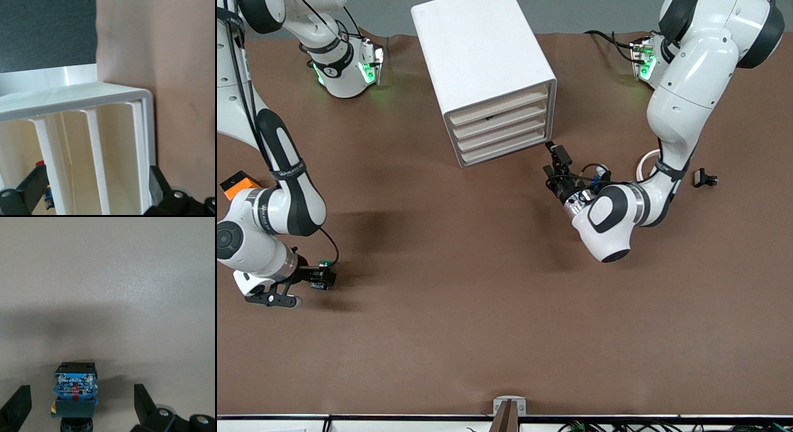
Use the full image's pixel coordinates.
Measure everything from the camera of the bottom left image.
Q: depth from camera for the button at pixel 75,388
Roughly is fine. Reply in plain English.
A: Its depth is about 15 centimetres.
